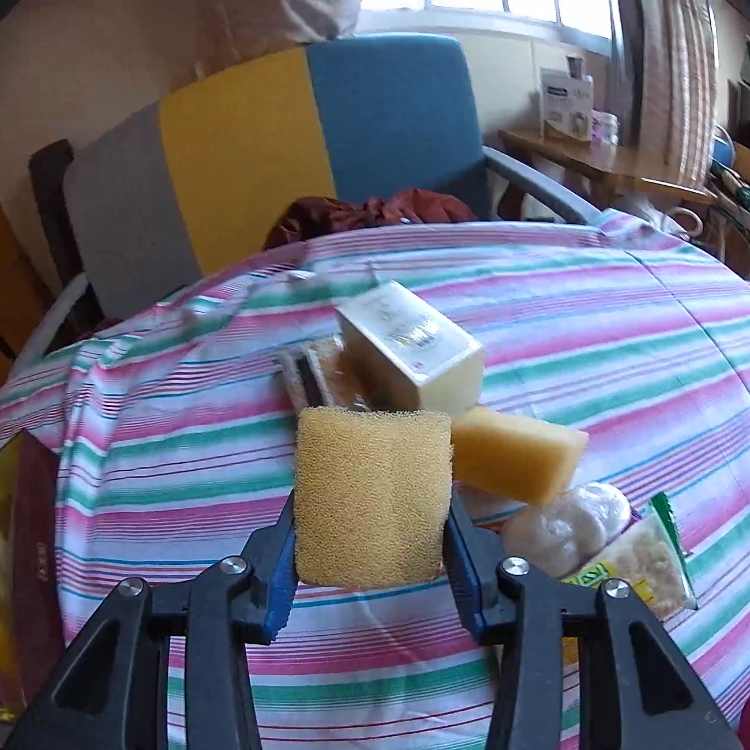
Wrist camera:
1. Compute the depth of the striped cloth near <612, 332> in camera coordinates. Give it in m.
0.261 m
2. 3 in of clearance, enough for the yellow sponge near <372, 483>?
yep
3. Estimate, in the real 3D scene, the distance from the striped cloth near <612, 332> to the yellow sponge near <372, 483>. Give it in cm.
28.2 cm
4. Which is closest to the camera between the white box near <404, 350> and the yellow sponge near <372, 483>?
the yellow sponge
